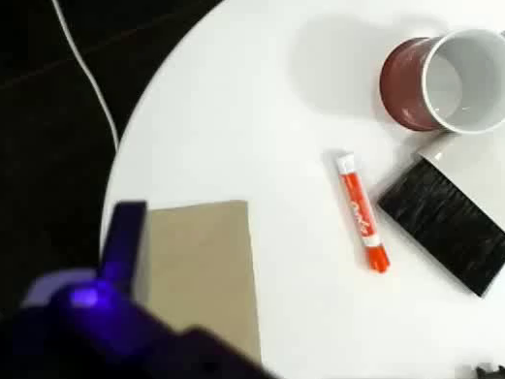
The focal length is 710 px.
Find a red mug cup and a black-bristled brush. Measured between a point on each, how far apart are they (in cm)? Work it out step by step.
Red mug cup: at (451, 76), depth ≈ 69.0 cm
Black-bristled brush: at (463, 200), depth ≈ 67.9 cm
Difference in the image plane ≈ 12.0 cm
Depth difference = 69.0 - 67.9 = 1.1 cm
Distance = sqrt(difference in the image plane^2 + depth difference^2) = sqrt(12.0^2 + 1.1^2) = 12.1 cm
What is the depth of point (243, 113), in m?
0.663
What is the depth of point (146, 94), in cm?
64.7
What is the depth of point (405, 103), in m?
0.643
